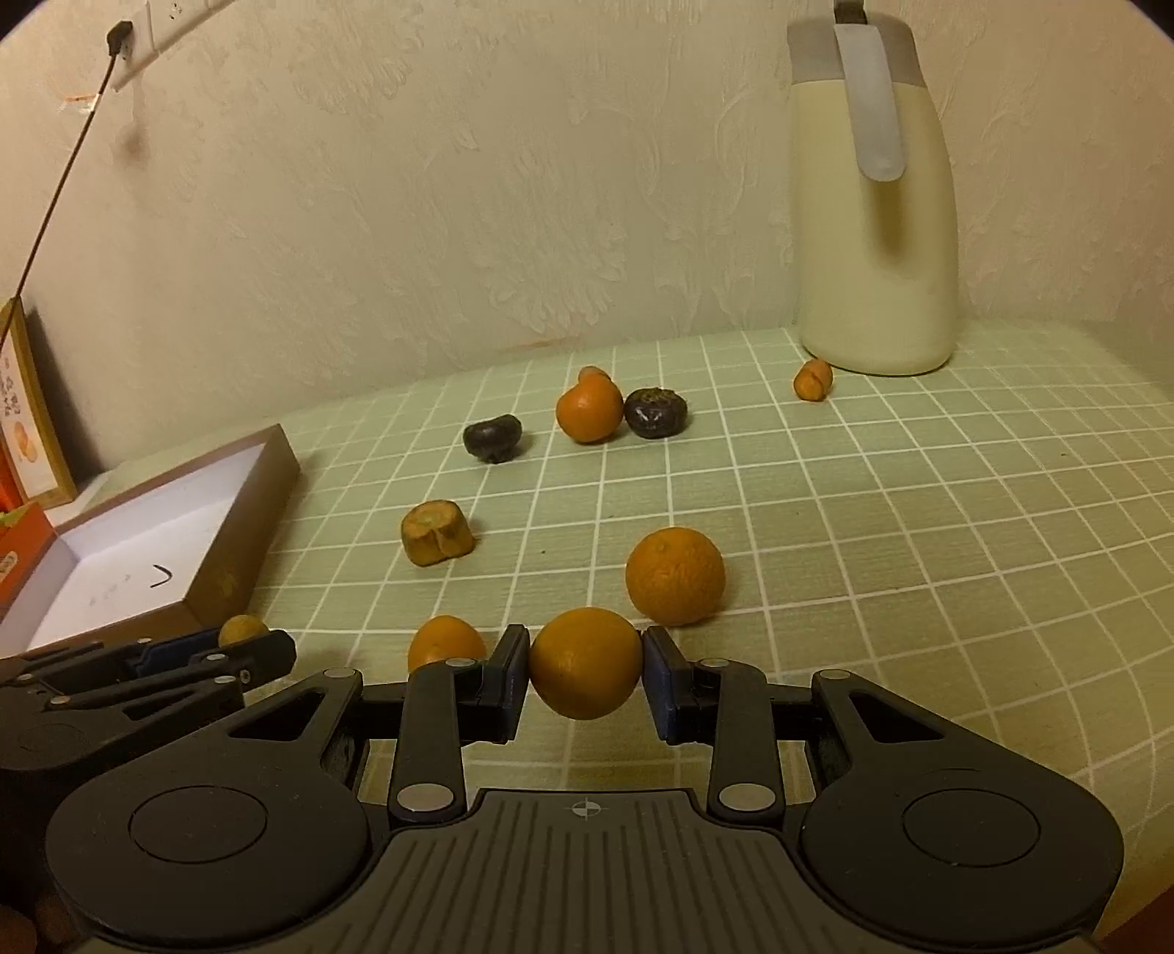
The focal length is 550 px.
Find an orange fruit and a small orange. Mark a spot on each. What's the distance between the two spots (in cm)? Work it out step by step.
Orange fruit: at (674, 574), depth ≈ 19.9 cm
Small orange: at (446, 637), depth ≈ 19.9 cm
Difference in the image plane ≈ 8.8 cm
Depth difference = 19.9 - 19.9 = 0.0 cm
Total distance = sqrt(difference in the image plane^2 + depth difference^2) = sqrt(8.8^2 + 0.0^2) = 8.8 cm
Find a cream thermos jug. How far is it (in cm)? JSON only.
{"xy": [874, 216], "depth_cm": 27.6}
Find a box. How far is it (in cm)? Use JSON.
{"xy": [161, 561], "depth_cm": 33.9}
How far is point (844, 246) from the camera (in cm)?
30.2
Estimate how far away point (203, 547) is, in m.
0.343
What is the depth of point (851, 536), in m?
0.232
